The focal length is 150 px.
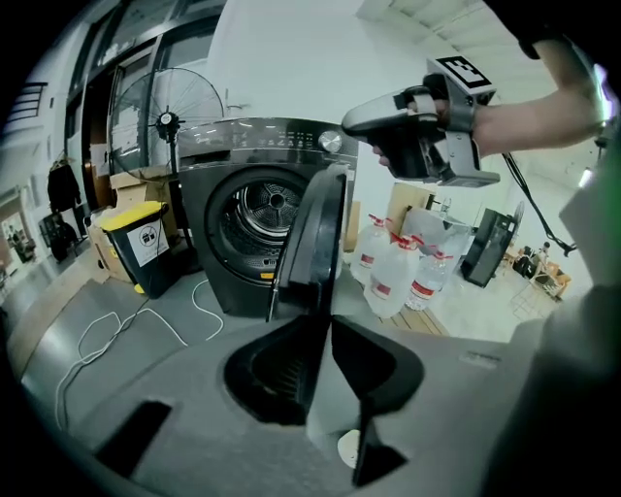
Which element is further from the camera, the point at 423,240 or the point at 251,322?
the point at 423,240

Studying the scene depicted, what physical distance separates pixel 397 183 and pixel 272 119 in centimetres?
133.1

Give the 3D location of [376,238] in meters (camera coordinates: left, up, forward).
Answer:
(-0.449, 0.055, 0.997)

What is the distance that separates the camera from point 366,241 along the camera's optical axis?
1.074 meters

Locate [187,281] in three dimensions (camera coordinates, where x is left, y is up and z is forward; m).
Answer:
(0.921, -0.256, 0.859)

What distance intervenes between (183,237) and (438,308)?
8.978 feet

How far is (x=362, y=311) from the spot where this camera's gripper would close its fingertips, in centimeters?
90.5

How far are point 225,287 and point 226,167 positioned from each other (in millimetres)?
500

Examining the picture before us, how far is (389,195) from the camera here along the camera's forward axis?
1305mm

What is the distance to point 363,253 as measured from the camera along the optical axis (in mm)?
1085

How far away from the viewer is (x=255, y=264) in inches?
23.31

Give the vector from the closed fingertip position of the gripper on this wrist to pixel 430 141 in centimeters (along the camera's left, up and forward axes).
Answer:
(-14.3, 19.0, 2.5)

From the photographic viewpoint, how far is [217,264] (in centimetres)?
53.1

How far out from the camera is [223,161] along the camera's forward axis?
362mm

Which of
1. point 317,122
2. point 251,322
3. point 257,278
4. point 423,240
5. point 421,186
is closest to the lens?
point 317,122

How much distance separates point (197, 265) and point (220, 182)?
0.933m

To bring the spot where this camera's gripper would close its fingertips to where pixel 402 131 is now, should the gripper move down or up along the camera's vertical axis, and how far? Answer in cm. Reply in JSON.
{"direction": "up", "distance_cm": 19.5}

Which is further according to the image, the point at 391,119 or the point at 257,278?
the point at 257,278

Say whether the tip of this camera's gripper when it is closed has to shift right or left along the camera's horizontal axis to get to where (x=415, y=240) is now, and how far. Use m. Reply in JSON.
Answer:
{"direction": "right", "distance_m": 0.577}

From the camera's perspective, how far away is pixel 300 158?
1.303 ft

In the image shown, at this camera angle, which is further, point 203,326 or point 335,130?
point 203,326

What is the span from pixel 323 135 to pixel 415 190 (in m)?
1.413

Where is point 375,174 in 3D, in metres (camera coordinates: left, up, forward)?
(-0.550, 0.649, 1.191)

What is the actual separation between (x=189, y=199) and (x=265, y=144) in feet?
1.035

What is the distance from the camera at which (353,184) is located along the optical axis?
0.471m

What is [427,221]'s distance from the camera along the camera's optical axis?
111.8cm

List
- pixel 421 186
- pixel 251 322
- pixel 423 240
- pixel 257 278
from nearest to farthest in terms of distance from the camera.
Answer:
pixel 257 278
pixel 251 322
pixel 423 240
pixel 421 186
